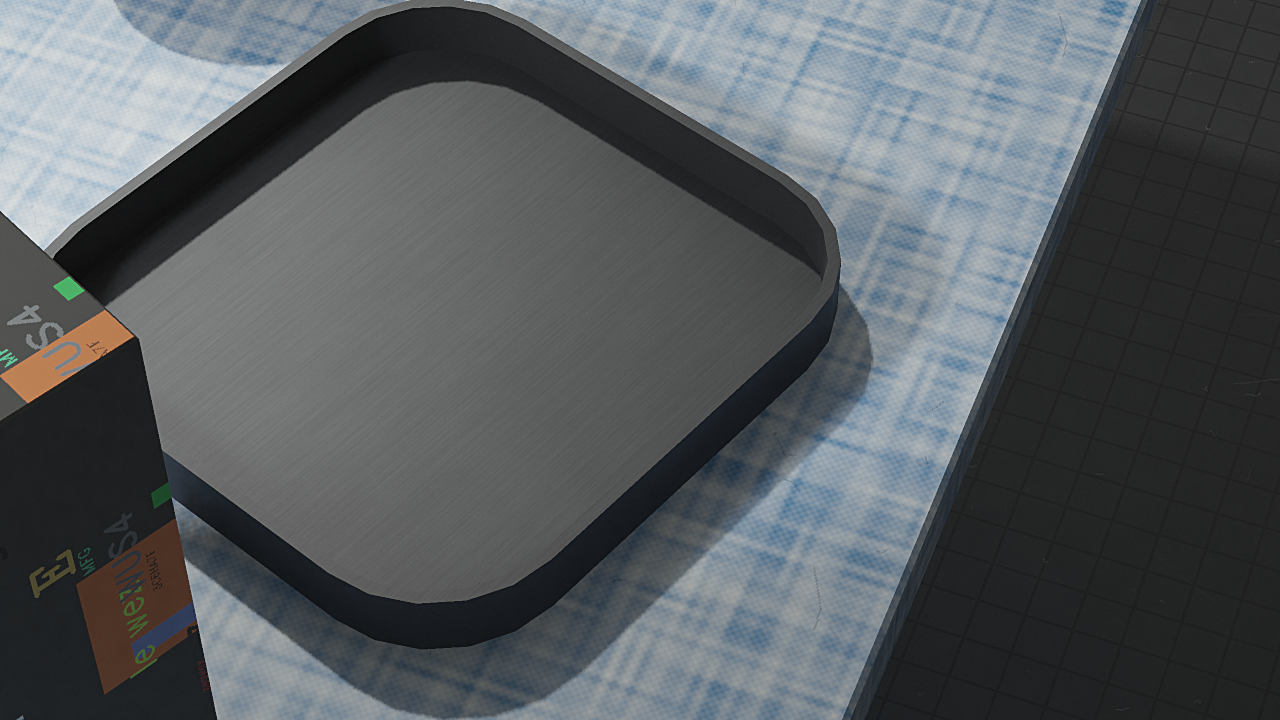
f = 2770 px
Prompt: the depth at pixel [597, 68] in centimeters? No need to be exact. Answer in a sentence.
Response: From where the picture was taken, pixel [597, 68] is about 98 centimetres away.

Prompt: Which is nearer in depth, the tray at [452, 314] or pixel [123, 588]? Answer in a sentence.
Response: Looking at the tray at [452, 314] and pixel [123, 588], what sits nearer the lens is pixel [123, 588].

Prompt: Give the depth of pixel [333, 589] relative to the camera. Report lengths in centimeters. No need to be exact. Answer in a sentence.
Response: In this image, the depth of pixel [333, 589] is roughly 84 centimetres.

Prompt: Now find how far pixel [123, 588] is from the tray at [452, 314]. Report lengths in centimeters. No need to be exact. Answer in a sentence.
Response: The distance separating the tray at [452, 314] and pixel [123, 588] is roughly 24 centimetres.

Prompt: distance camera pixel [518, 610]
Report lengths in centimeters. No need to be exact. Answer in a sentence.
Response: From the viewpoint of this photo, pixel [518, 610] is 84 centimetres away.

